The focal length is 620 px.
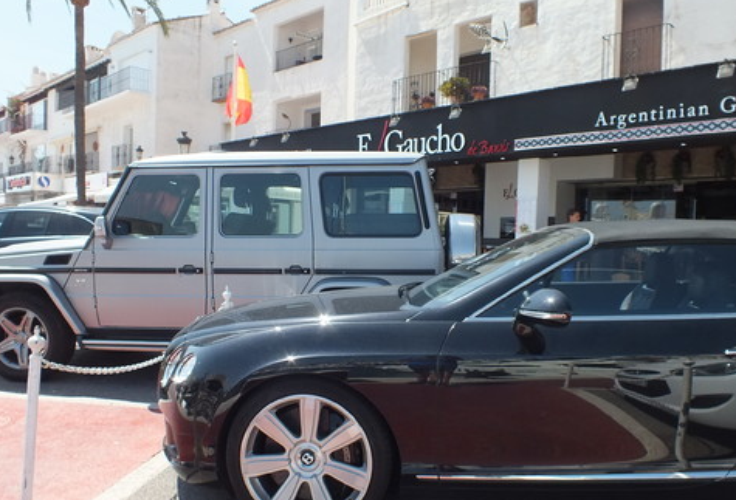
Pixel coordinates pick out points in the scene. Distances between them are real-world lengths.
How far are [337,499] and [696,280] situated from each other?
207cm

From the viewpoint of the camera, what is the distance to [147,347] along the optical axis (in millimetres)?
5427

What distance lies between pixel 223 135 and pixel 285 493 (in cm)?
2669

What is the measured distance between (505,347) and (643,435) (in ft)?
2.45

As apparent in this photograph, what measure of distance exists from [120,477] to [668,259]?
11.0 feet

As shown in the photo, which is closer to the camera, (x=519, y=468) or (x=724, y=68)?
(x=519, y=468)

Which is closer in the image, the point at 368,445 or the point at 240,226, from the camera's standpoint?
the point at 368,445

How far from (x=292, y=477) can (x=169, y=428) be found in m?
0.69

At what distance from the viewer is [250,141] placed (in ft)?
58.6

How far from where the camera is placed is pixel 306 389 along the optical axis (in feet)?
9.61

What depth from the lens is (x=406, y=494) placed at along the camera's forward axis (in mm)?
2913

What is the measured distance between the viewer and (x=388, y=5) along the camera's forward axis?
1667 cm

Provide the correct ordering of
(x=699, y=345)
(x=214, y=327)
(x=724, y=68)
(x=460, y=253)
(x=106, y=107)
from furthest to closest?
1. (x=106, y=107)
2. (x=724, y=68)
3. (x=460, y=253)
4. (x=214, y=327)
5. (x=699, y=345)

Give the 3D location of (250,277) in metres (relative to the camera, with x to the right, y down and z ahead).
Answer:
(-1.00, 0.24, 5.26)

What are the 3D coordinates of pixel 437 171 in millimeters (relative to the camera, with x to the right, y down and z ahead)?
(1802, -2038, 15819)

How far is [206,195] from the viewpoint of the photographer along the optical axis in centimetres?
536

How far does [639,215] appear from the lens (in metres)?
12.7

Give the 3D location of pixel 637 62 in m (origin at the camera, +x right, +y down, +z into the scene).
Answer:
(5.32, -3.70, 12.01)

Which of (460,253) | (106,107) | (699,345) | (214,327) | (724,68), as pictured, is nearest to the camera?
(699,345)

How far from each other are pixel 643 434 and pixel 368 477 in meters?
1.29

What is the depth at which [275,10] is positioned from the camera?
21558 mm

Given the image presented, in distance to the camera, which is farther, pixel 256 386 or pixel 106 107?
pixel 106 107

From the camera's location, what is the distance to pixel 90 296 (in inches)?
217
